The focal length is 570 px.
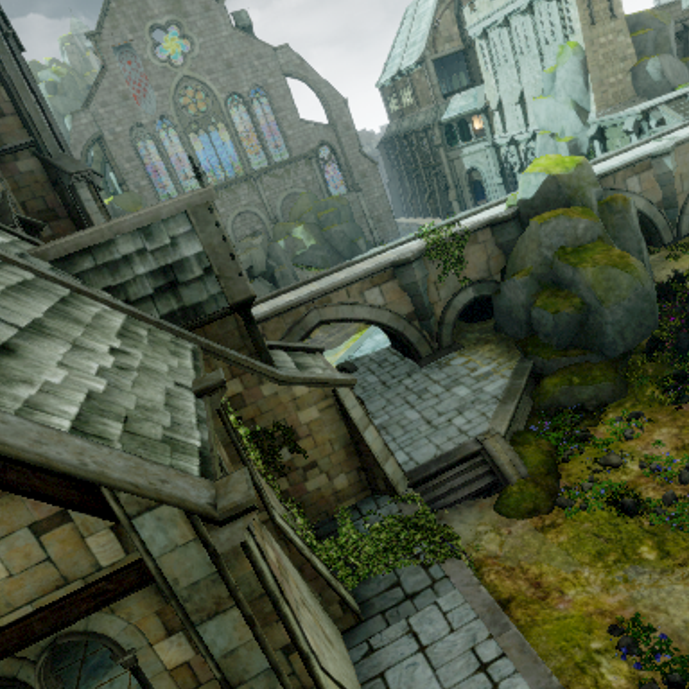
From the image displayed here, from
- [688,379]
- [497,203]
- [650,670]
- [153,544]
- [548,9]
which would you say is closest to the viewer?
[153,544]

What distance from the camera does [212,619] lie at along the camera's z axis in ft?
22.8

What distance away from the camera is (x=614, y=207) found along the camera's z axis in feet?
78.3

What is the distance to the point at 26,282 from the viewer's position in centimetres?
1312

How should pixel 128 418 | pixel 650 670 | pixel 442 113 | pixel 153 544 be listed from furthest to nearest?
pixel 442 113 → pixel 650 670 → pixel 128 418 → pixel 153 544

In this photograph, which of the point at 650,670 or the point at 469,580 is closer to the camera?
the point at 650,670

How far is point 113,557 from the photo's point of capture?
6.70 m

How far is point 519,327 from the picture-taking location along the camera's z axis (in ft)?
80.6

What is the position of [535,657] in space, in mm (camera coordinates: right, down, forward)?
(3775, 6153, 10953)

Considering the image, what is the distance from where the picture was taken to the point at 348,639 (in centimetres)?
1312

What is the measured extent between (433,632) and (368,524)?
14.4 feet

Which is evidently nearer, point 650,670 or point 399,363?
point 650,670

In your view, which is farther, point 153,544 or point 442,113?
point 442,113

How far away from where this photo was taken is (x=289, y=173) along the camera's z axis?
55.5 m

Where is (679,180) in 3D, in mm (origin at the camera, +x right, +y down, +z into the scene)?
(17137, -8385, 28237)

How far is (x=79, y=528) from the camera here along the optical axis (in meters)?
6.53

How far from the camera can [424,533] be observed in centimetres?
1524

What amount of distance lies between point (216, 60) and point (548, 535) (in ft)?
166

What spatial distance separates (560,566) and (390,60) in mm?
59840

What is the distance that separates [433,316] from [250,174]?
112ft

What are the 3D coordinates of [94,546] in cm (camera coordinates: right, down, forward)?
(-277, 226, 662)

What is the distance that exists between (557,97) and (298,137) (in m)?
25.1

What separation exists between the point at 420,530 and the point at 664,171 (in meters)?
22.9
